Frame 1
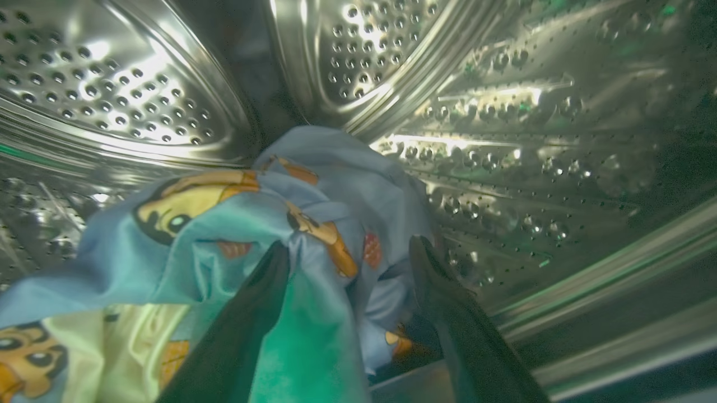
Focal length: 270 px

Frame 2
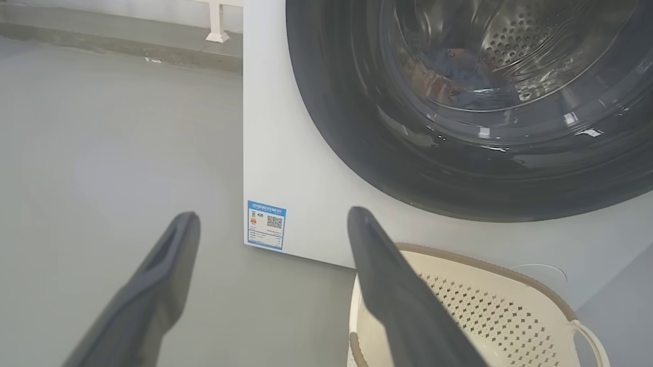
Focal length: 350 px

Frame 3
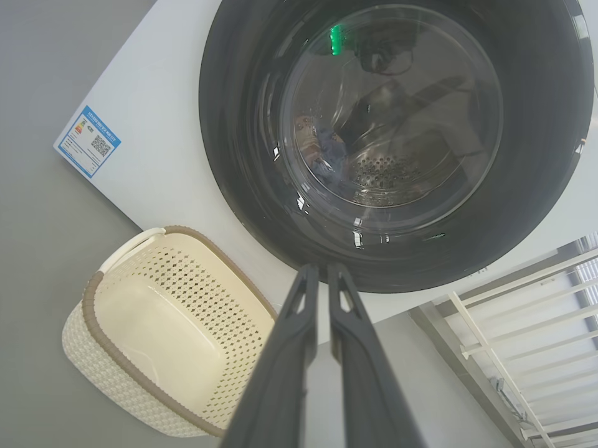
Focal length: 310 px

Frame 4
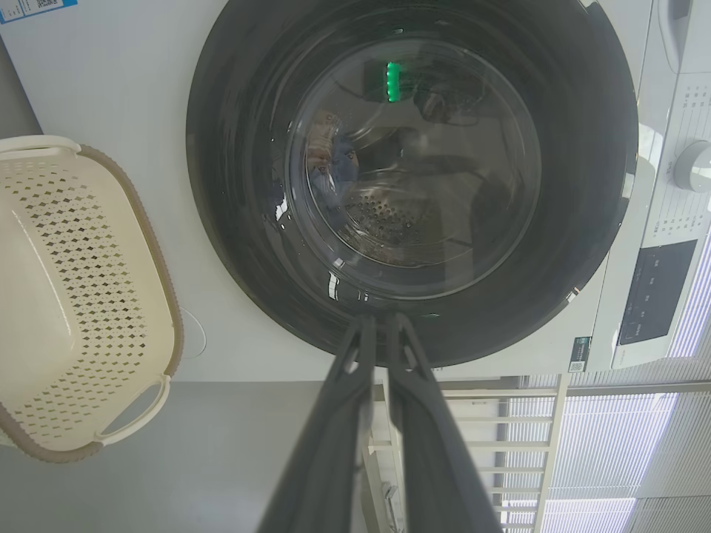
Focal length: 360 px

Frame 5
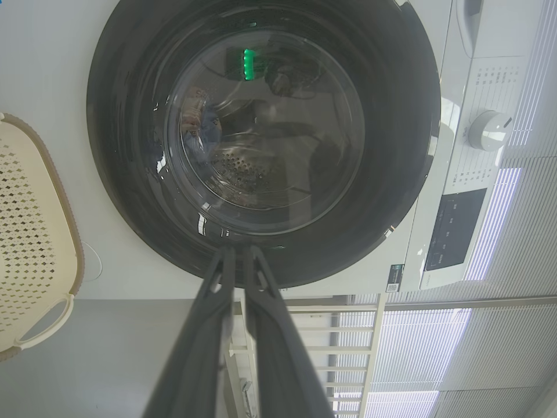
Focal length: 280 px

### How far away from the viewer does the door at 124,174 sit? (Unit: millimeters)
Approximately 404 millimeters

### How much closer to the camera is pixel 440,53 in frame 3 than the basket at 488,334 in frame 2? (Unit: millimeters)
234 millimeters

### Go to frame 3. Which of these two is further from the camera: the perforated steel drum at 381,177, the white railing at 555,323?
The white railing

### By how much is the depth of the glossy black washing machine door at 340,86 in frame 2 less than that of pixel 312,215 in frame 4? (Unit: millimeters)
69 millimeters

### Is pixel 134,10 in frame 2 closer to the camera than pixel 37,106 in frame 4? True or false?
False

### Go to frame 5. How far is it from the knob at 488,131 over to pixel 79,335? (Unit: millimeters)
Approximately 897 millimeters

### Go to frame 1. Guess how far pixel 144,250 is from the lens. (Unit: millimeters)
Approximately 84 millimeters

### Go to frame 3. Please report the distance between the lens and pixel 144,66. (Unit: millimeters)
Approximately 434 millimeters

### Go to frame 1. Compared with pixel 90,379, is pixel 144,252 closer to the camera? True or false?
True

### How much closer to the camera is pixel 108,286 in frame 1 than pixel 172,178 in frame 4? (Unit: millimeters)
384 millimeters

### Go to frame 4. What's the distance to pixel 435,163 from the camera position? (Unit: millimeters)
Approximately 427 millimeters

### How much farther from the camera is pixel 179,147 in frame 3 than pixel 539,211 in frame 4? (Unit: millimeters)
81 millimeters

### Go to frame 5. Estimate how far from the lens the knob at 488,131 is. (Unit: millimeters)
Approximately 427 millimeters

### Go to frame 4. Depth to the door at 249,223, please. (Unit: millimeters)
Approximately 445 millimeters

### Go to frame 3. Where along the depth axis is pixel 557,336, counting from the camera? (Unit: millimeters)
Approximately 1570 millimeters

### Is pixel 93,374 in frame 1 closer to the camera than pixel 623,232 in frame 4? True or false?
True

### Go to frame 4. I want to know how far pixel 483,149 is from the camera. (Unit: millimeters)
Approximately 406 millimeters

